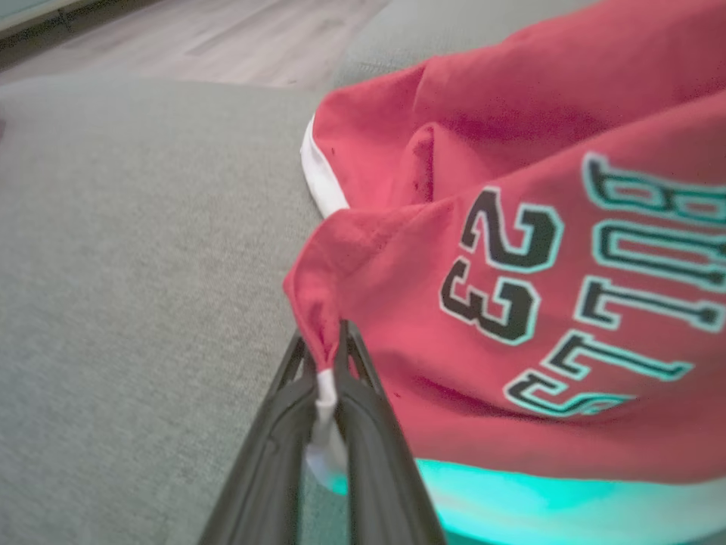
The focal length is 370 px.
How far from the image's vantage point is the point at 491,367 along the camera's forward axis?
0.104m

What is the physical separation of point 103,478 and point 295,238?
0.374 ft

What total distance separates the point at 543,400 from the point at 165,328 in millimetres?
128

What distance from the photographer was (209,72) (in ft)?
4.448

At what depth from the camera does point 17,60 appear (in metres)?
1.548

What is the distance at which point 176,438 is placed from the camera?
108 mm

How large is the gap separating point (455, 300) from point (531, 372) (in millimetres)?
27

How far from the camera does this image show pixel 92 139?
24.3 centimetres

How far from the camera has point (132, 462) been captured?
10.3 centimetres

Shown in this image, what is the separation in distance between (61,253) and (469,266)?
181mm

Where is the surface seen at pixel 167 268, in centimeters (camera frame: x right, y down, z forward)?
(-8.5, -0.2, 15.5)

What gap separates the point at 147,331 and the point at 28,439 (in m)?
0.052

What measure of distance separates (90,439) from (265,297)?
0.076 metres

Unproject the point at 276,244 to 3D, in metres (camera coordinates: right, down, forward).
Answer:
(-0.039, -0.012, 0.165)

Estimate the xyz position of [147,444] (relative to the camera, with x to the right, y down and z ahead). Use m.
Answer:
(-0.068, 0.054, 0.107)

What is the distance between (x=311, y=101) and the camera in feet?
0.950

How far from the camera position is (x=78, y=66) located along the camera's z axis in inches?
57.44

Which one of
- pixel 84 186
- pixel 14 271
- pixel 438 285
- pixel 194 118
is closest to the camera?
pixel 438 285

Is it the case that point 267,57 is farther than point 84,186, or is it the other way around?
point 267,57

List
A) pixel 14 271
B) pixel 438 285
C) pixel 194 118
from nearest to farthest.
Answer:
1. pixel 438 285
2. pixel 14 271
3. pixel 194 118

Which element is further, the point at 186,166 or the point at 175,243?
the point at 186,166

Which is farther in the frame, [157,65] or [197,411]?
[157,65]

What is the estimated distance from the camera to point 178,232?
6.75 inches
